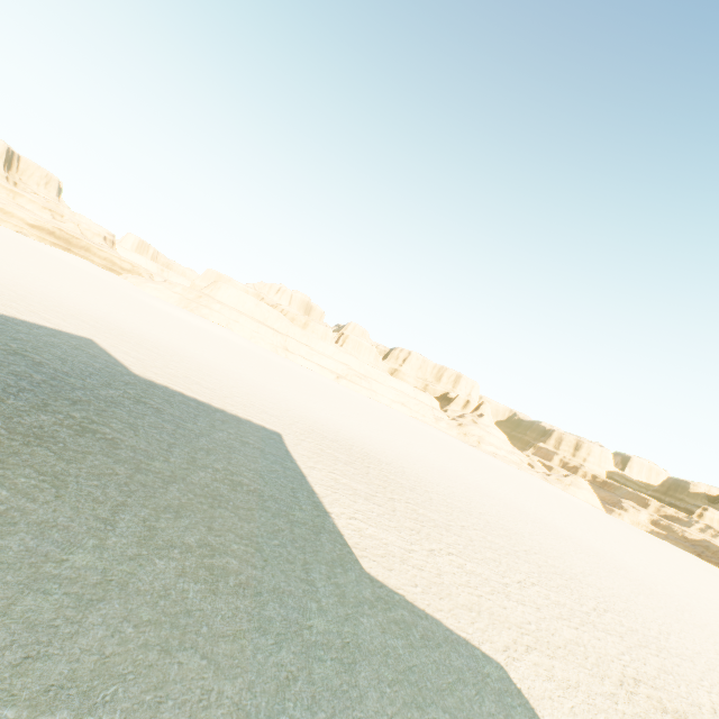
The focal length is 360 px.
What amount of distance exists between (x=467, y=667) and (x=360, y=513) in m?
5.39

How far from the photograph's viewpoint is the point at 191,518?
281 inches

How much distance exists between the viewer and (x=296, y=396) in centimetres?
3203

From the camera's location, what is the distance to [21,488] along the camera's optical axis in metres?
5.80

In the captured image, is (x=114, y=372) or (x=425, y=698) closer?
(x=425, y=698)

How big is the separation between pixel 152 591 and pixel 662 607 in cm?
2521

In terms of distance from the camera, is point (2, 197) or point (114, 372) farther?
point (2, 197)

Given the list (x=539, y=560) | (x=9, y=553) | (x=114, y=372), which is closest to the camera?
(x=9, y=553)

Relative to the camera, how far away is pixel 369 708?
191 inches

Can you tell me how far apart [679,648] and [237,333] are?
248 feet

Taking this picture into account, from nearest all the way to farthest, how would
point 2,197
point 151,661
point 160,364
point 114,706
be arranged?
point 114,706, point 151,661, point 160,364, point 2,197

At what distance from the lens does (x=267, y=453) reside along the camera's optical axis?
13.2 meters

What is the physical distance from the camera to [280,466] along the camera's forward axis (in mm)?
12406

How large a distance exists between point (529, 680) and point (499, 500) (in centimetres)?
2294

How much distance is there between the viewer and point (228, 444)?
40.0ft

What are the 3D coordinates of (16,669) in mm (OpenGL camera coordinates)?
(-3313, -2988, -3471)

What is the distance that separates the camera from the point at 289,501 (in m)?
10.0

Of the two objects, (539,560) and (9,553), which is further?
(539,560)

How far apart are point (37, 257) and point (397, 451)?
49.6 metres

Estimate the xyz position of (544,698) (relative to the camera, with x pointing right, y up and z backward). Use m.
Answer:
(3.51, -6.44, -6.84)

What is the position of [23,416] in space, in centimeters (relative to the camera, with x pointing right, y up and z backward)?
(-738, -124, -789)

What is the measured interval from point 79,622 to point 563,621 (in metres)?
12.5

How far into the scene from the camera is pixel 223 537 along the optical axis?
7.02 metres
